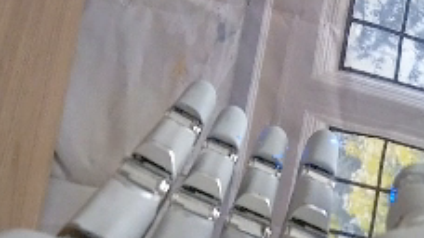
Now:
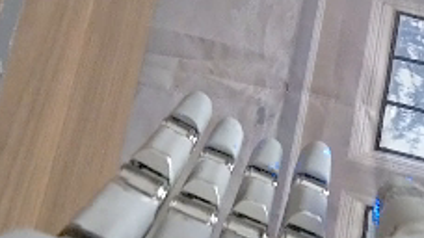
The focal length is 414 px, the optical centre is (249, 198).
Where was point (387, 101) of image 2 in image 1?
[352, 18]
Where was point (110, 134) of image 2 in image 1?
[56, 41]
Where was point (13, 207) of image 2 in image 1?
out of view
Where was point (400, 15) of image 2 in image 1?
out of view
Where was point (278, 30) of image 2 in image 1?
out of view
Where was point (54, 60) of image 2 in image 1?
out of view
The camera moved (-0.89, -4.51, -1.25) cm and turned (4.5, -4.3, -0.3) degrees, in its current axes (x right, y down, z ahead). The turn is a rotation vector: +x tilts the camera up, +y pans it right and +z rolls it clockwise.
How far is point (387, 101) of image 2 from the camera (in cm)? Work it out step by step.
Match in image 1: (352, 18)
Lens distortion: small, but non-square pixels can throw off triangulation
Depth ≈ 49.6 cm
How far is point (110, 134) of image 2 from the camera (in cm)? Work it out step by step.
Match in image 1: (56, 41)
Lens distortion: small, but non-square pixels can throw off triangulation
Depth ≈ 43.8 cm
